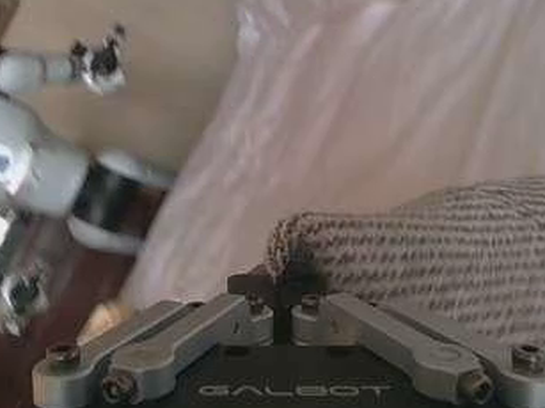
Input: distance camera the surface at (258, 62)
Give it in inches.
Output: 59 inches.
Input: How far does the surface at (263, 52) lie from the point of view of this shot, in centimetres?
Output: 148 centimetres.
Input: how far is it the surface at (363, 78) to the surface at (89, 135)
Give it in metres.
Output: 2.89 metres.
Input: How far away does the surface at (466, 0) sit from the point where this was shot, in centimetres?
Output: 65 centimetres.
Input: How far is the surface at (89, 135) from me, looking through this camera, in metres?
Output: 3.49 metres.
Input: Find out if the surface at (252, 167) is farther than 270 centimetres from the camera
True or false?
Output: False.
